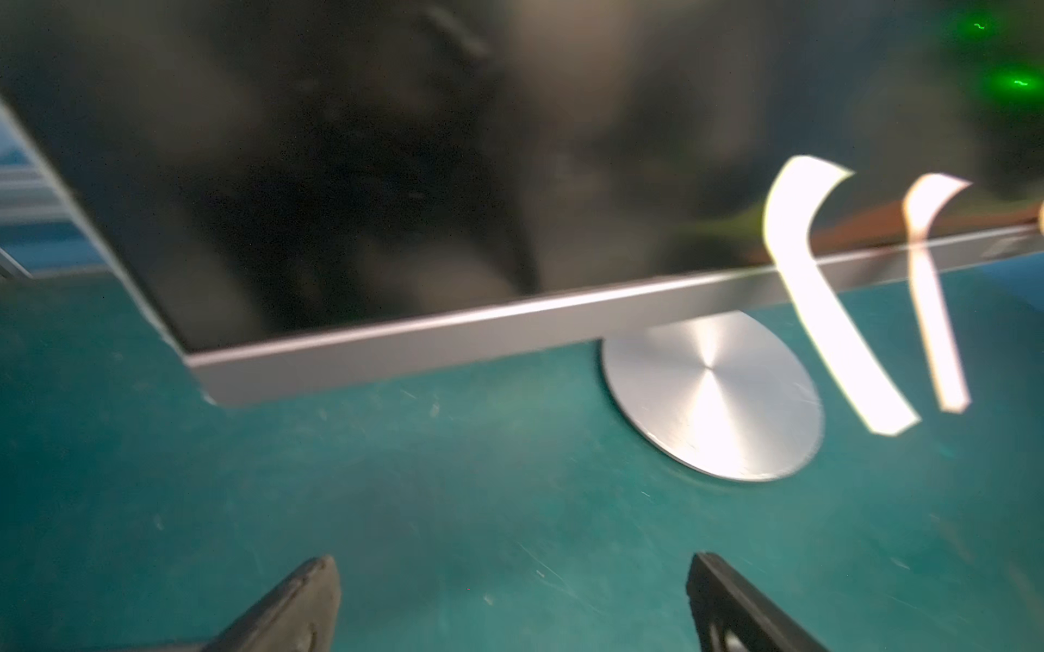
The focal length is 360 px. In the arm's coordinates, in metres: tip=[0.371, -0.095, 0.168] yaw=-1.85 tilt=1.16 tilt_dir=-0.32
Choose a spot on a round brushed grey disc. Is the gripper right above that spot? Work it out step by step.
Round brushed grey disc: at (708, 381)
Where the gripper would land: (494, 619)
Gap right in the picture ≈ 0.182 m
Gap up in the picture ≈ 0.159 m
Picture right, in the arm's axes = (cos(yaw), sin(yaw)) = (cos(-1.85), sin(-1.85)) = (-0.276, -0.961)
Picture up, in the arm's axes = (-sin(yaw), cos(yaw)) = (0.961, -0.276)
Move = gap right × picture right + gap up × picture up = 0.182 × (-0.276, -0.961) + 0.159 × (0.961, -0.276) = (0.103, -0.219) m
Goal = tip + move = (0.371, -0.095) + (0.103, -0.219) = (0.474, -0.314) m
Distance to move = √(0.103² + (-0.219)²) = 0.242 m
Lined up (within 0.02 m)? 0.242 ≥ 0.02, so no
